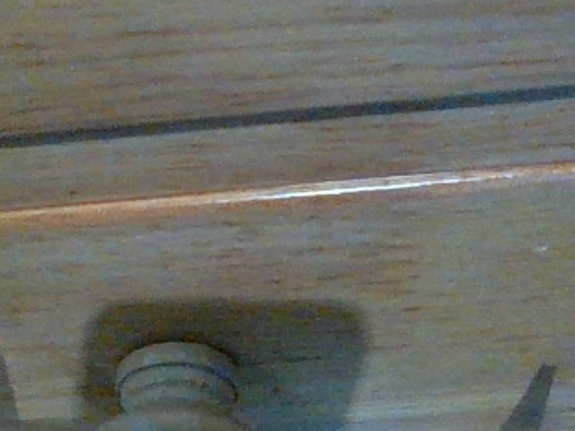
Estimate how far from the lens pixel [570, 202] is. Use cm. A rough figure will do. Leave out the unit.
9
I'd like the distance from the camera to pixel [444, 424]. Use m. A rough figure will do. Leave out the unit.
0.12
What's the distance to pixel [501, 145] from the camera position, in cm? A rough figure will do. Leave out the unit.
9
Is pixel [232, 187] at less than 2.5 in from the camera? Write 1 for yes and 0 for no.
0
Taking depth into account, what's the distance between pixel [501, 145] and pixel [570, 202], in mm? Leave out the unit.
14
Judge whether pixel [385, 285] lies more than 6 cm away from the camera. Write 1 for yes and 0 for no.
1
